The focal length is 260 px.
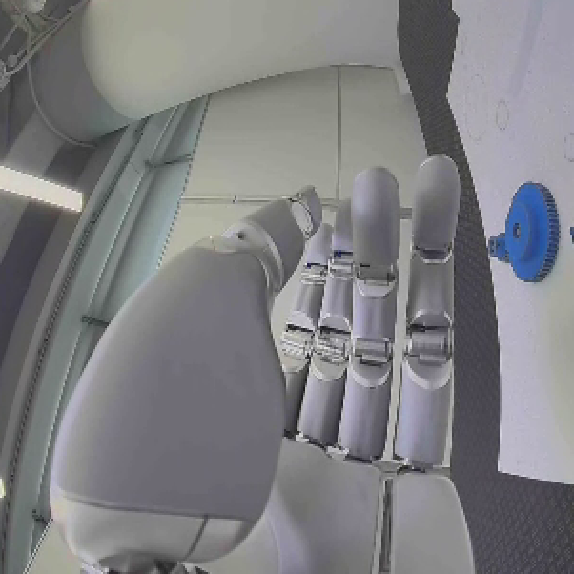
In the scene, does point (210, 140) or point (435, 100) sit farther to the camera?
point (210, 140)

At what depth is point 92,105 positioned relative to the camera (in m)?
1.336

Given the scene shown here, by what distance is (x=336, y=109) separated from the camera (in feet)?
4.381

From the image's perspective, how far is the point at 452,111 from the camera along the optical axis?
0.297 m

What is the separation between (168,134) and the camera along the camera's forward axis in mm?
2071

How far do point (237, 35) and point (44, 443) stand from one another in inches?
92.88

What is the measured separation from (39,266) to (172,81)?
1.412m

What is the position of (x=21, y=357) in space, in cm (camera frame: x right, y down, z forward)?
(-162.5, 36.4, 103.5)

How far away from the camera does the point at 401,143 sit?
1196 millimetres

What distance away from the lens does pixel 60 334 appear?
1286 mm

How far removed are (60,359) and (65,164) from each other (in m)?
1.283

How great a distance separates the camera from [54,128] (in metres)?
1.391

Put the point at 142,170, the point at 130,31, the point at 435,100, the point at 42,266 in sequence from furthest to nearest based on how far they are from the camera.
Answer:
the point at 142,170
the point at 42,266
the point at 130,31
the point at 435,100

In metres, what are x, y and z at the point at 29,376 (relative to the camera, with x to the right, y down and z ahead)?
(-1.584, 0.464, 1.057)

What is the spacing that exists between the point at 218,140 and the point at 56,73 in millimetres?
1280

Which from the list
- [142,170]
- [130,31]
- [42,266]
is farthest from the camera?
[142,170]

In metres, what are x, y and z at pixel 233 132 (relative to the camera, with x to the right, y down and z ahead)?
(-0.304, -0.747, 1.428)

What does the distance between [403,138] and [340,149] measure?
34.0 centimetres

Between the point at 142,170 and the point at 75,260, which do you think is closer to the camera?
the point at 75,260

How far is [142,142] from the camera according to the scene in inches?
75.37

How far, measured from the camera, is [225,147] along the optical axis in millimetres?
1396

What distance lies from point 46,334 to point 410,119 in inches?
95.99

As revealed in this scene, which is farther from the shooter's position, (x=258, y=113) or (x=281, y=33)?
(x=258, y=113)
